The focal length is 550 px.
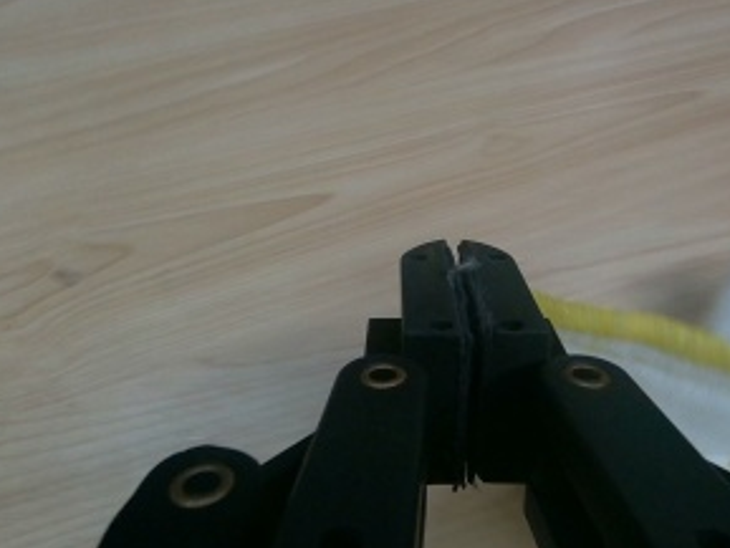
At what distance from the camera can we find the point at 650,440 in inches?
2.39

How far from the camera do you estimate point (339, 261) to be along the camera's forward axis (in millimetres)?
191

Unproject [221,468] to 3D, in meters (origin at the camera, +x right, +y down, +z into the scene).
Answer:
(-0.016, 0.022, 0.063)

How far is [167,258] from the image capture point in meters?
0.193

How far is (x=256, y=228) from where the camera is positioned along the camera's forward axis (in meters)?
0.199

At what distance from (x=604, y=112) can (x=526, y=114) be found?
35 millimetres

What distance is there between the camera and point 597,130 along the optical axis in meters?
0.225

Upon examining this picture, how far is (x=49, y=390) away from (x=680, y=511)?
0.561ft

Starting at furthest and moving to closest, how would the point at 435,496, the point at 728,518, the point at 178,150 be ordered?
1. the point at 178,150
2. the point at 435,496
3. the point at 728,518

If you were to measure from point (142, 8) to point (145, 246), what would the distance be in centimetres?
14.6

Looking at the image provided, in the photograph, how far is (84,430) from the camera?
0.161 metres

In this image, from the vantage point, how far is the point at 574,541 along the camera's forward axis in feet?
0.219

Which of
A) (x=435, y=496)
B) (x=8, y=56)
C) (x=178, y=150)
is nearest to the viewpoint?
(x=435, y=496)

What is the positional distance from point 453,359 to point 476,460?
0.055 ft

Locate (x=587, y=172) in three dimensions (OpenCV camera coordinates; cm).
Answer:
(8.8, -4.0, 21.2)

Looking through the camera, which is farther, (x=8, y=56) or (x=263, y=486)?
(x=8, y=56)

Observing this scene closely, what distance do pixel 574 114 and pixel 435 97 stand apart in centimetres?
6.0

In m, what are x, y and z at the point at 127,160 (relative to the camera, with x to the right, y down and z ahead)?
(-0.091, -0.044, 0.218)

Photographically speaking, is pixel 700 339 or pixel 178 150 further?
pixel 178 150

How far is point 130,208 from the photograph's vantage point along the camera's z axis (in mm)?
205

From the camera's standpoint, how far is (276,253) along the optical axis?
19.3cm

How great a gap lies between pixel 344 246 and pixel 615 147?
0.396 feet

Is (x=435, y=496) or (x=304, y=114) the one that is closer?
(x=435, y=496)
